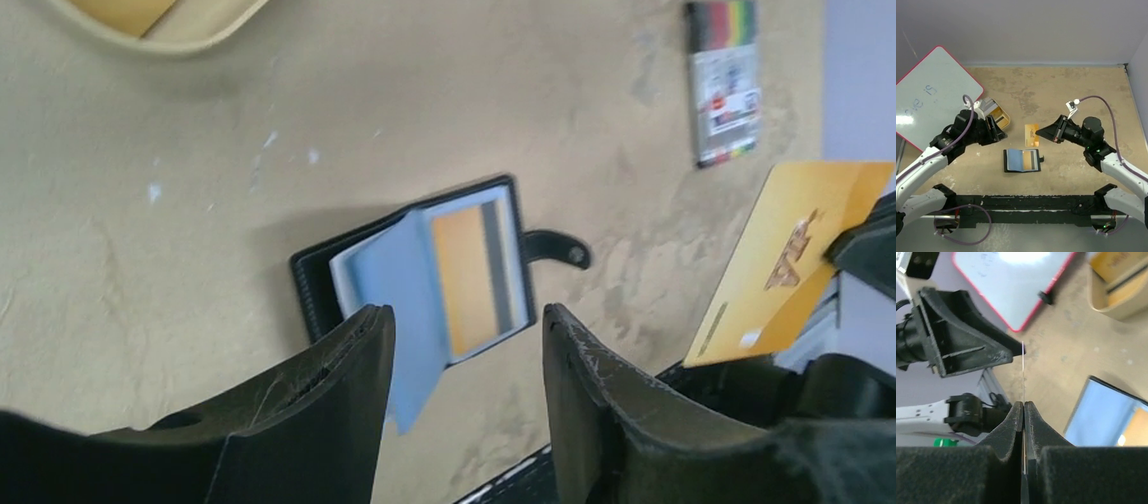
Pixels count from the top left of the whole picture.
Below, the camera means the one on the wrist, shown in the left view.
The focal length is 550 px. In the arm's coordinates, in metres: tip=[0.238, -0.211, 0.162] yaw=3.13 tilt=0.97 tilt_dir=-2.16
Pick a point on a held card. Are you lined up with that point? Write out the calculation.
Held card: pixel (789, 263)
Where the gripper would land, going straight down: (281, 258)
Offset right in the image ≈ 0.110 m
Offset up in the image ≈ 0.009 m
Image right, in the arm's axes = (cos(yaw), sin(yaw)) = (cos(3.13), sin(3.13)) = (-1.000, 0.012)
Image up, in the arm's axes = (-sin(yaw), cos(yaw)) = (-0.012, -1.000)
Move = offset right × image right + offset up × image up = 0.110 × (-1.000, 0.012) + 0.009 × (-0.012, -1.000) = (-0.110, -0.008) m
New position = tip + move = (0.238, -0.211) + (-0.110, -0.008) = (0.128, -0.219) m
Length of the move = √((-0.110)² + (-0.008)²) = 0.110 m
Lined up (within 0.02 m)? 0.110 ≥ 0.02, so no
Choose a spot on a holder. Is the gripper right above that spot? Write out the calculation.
Holder: pixel (425, 275)
Where the gripper would land, going straight down: (281, 258)
Offset right in the image ≈ 0.075 m
Offset up in the image ≈ -0.015 m
Image right, in the arm's axes = (cos(yaw), sin(yaw)) = (cos(3.13), sin(3.13)) = (-1.000, 0.012)
Image up, in the arm's axes = (-sin(yaw), cos(yaw)) = (-0.012, -1.000)
Move = offset right × image right + offset up × image up = 0.075 × (-1.000, 0.012) + (-0.015) × (-0.012, -1.000) = (-0.075, 0.016) m
New position = tip + move = (0.238, -0.211) + (-0.075, 0.016) = (0.163, -0.195) m
Length of the move = √((-0.075)² + 0.016²) = 0.077 m
Lined up (within 0.02 m)? 0.077 ≥ 0.02, so no
